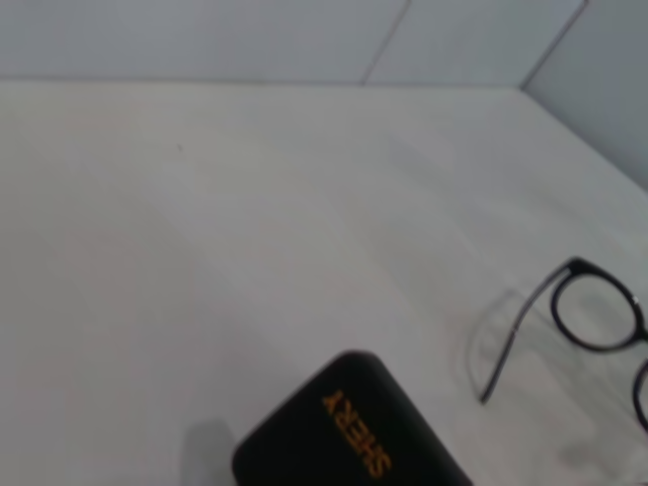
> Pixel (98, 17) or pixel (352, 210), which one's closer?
pixel (98, 17)
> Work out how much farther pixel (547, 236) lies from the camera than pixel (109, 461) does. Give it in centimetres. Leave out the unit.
33.4
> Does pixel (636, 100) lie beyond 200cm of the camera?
no
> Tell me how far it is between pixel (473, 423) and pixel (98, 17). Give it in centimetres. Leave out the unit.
31.4
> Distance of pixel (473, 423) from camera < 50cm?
yes
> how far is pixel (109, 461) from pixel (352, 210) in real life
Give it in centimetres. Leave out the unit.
25.3
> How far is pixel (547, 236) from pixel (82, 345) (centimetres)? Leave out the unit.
43.4
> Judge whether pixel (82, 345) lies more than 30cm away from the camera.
no
